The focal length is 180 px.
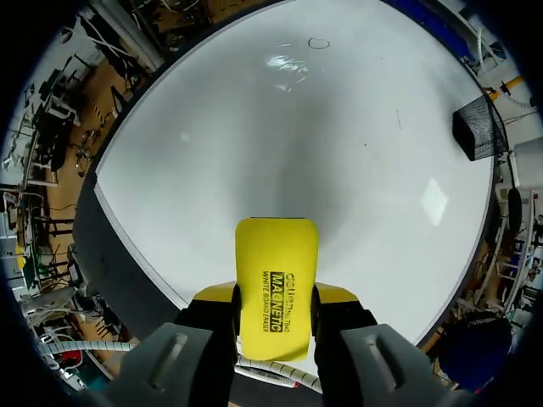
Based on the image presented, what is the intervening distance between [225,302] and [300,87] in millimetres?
212

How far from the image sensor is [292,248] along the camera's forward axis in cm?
9.4

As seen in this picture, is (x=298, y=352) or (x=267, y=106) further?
(x=267, y=106)

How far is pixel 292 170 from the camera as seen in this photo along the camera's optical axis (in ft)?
0.550

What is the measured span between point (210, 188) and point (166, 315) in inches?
6.96

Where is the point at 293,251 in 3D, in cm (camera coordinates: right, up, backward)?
(0.9, -2.3, -9.3)

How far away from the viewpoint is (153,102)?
17.6 cm

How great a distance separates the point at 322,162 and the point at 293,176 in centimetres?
3.2

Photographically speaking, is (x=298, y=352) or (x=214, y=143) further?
(x=214, y=143)

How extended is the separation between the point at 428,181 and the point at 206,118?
277 mm

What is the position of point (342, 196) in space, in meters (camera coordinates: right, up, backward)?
(0.064, 0.011, -0.166)

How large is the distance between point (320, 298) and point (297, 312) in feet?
0.063

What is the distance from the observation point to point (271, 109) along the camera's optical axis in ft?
0.558

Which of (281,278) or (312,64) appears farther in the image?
(312,64)

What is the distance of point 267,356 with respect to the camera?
8.5 centimetres

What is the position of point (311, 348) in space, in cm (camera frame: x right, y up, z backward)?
(4.0, -15.9, -15.2)

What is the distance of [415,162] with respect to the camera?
0.536ft

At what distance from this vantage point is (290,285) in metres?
0.091

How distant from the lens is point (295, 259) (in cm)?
9.3

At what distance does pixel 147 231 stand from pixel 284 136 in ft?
0.622

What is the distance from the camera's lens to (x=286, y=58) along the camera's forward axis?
0.562ft
